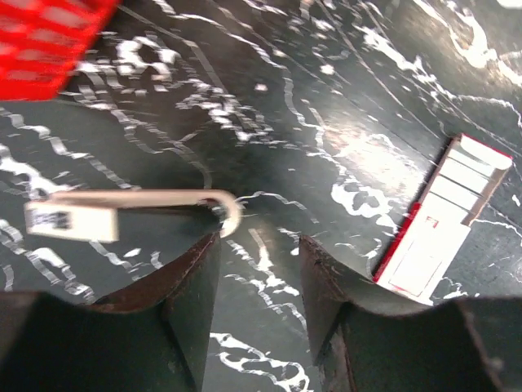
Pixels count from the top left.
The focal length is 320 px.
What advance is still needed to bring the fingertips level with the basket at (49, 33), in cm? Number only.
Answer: 11.7
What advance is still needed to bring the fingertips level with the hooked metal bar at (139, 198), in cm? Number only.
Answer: 6.6
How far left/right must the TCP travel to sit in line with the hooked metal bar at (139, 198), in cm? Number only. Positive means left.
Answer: 8.7
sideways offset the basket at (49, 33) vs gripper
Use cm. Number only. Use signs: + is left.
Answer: 12.8
